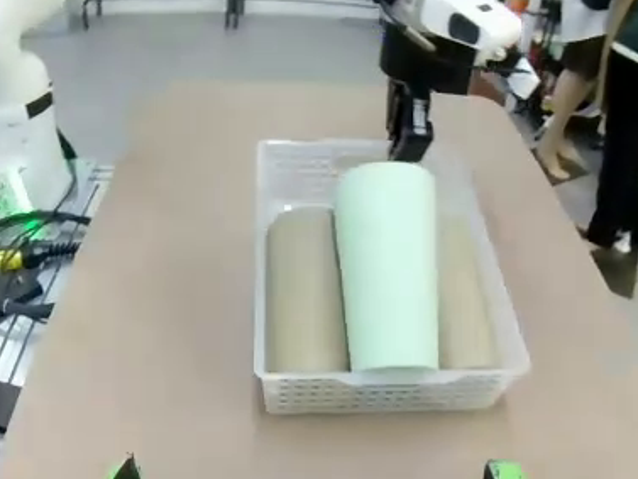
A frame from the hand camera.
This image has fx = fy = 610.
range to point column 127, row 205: 70.3 cm
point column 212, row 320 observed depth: 56.6 cm
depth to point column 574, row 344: 57.1 cm
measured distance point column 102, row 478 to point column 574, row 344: 45.2 cm
